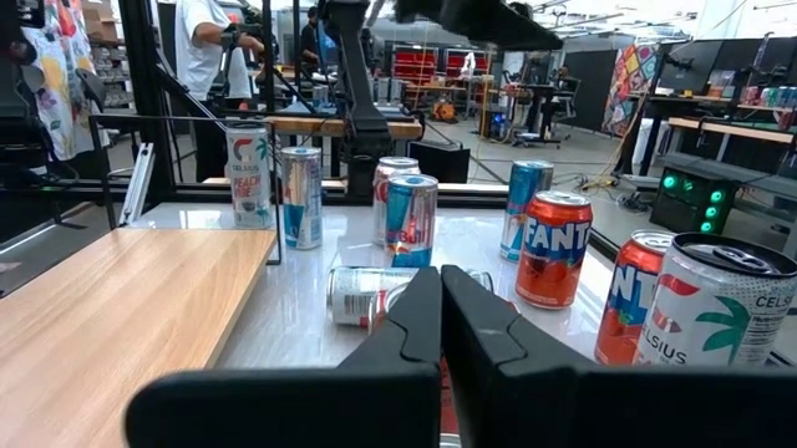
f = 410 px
Which side of the red Fanta can at <561, 210>, right or left, should a spoon go if it must sit between the red Fanta can at <561, 210> and the pale can at <247, 142> in the picture?
[a] left
[b] right
=> [a] left
Which side of the pale can at <247, 142>, left or right in the image, would need padding to protect it from a sideways knock against the red Fanta can at <561, 210>?
[a] left
[b] right
=> [b] right
